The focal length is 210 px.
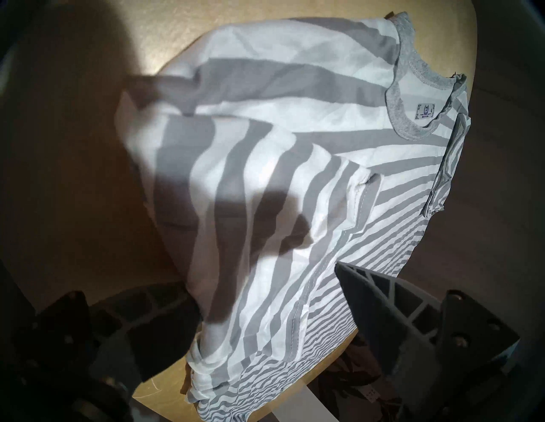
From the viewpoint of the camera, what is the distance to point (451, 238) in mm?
817

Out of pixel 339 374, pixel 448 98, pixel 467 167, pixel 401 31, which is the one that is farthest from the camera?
pixel 339 374

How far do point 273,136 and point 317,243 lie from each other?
0.088 m

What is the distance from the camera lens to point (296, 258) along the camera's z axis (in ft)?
0.462

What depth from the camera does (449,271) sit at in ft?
2.756

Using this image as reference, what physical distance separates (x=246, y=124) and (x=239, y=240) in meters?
0.050

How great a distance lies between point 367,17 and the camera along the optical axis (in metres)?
0.089

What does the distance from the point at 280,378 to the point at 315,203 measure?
374 mm

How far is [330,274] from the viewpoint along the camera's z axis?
0.217 m

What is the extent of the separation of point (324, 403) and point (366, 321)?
154.2 cm

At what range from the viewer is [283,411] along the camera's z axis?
0.801 m

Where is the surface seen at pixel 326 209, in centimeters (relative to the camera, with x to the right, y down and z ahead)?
(3.9, 0.0, 13.8)

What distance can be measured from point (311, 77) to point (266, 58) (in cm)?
2.5

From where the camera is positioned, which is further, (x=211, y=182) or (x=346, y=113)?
(x=346, y=113)

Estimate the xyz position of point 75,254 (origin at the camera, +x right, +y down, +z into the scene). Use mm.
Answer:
(-72, 16, 65)

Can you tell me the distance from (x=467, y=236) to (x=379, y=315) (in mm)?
1067

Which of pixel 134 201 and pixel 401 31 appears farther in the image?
pixel 401 31

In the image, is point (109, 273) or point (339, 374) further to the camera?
point (339, 374)

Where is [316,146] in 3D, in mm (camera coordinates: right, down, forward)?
(24, -33, 105)

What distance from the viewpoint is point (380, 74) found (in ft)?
0.351

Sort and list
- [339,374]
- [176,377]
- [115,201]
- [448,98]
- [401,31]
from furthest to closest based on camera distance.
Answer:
1. [339,374]
2. [448,98]
3. [176,377]
4. [401,31]
5. [115,201]

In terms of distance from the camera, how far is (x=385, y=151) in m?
0.160

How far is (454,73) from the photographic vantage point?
199 mm
